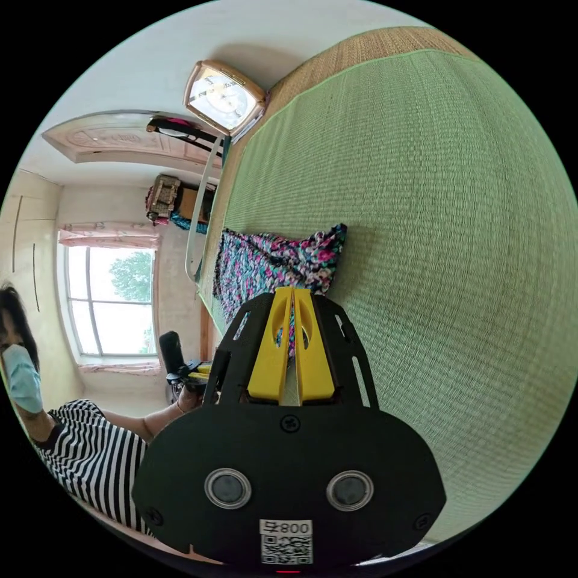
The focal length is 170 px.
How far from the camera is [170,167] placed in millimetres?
1258

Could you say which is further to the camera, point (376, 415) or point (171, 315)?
point (171, 315)

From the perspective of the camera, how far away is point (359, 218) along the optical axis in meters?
0.179

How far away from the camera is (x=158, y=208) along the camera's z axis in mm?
1525

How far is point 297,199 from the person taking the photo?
10.38 inches

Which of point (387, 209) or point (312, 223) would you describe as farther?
point (312, 223)

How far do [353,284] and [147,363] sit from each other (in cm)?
423.9

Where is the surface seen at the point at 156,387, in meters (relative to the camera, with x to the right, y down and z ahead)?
(-3.039, 2.096, 2.798)

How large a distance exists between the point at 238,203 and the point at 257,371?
0.545m

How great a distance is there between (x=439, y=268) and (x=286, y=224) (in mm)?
240

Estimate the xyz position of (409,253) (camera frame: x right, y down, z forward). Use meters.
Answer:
(0.114, -0.040, 0.137)

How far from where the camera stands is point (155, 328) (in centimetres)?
266.2

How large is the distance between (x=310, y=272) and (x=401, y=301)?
10.8 centimetres

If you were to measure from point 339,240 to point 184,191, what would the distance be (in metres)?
2.449

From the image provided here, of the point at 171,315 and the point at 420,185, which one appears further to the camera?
the point at 171,315

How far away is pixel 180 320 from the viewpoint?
116.29 inches

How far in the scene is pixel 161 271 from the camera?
2442 mm

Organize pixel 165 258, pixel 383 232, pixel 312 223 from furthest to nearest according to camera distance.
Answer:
pixel 165 258 > pixel 312 223 > pixel 383 232

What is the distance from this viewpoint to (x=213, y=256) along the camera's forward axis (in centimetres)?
67.2

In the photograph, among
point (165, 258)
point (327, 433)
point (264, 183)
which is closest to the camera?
point (327, 433)

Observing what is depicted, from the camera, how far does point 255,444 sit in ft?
0.126

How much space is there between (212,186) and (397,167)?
239.1 cm

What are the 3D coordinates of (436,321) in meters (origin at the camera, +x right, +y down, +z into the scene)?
(0.126, 0.023, 0.114)
